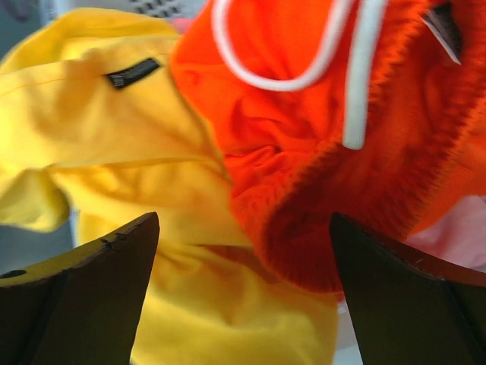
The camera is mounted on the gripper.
Query: Looking down from my wrist, is the spot at (114, 137) off to my left?
Result: yes
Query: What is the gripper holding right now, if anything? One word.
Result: Nothing
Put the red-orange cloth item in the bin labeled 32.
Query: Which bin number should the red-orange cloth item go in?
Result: It should go in bin 32.
Query: fingertips to the spot at (114, 137), forward component along the gripper's axis only? Report lengths in cm. Just the number.
Result: 4.8
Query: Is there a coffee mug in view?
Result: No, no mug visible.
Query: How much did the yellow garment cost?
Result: I can't tell its price from the photo.
